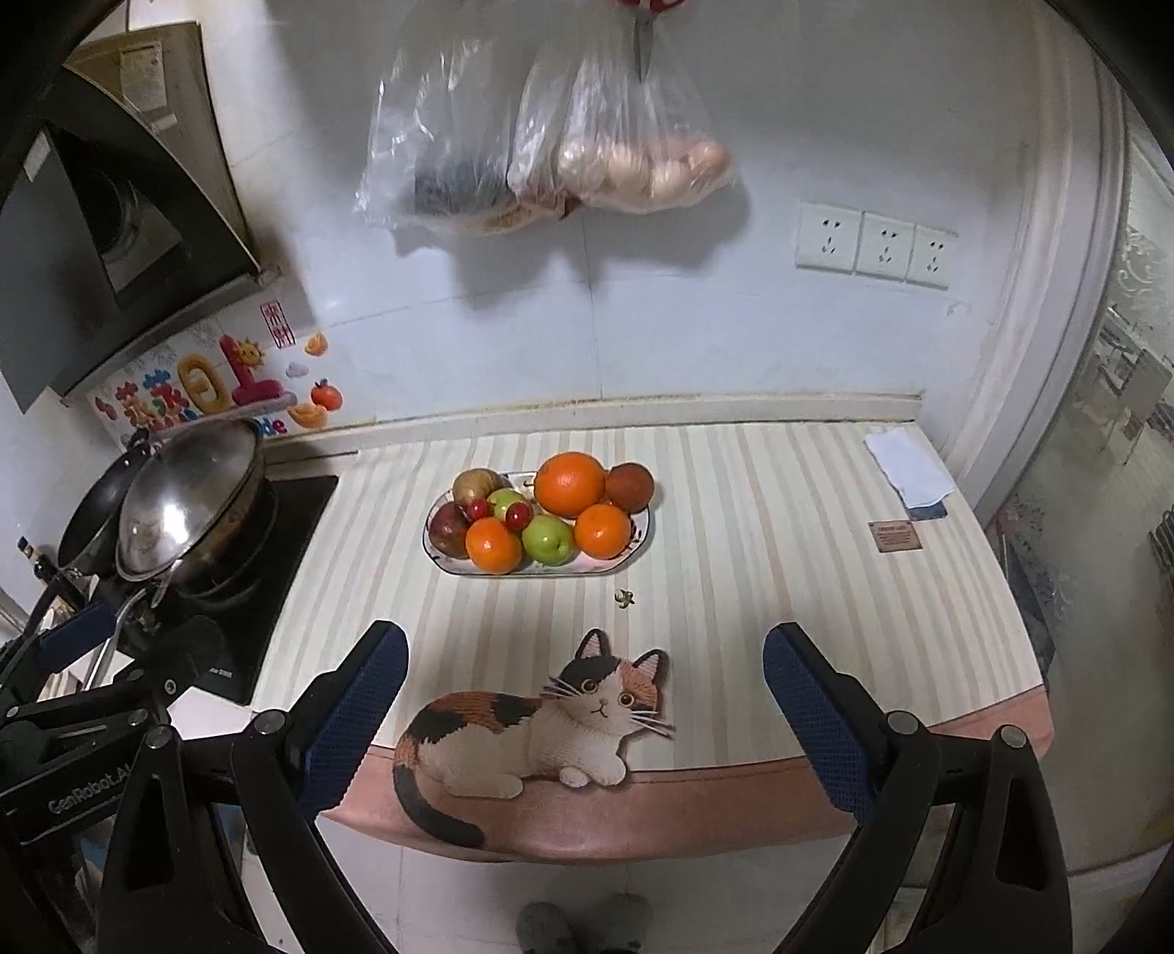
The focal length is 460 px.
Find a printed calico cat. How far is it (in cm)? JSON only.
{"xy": [478, 743], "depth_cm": 38.6}
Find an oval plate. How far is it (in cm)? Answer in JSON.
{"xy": [585, 564], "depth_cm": 50.3}
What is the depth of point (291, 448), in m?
0.71
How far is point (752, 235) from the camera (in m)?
0.45
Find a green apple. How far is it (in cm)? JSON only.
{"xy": [548, 538], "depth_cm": 48.0}
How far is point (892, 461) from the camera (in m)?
0.55
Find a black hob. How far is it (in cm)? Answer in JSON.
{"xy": [250, 621], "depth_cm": 49.4}
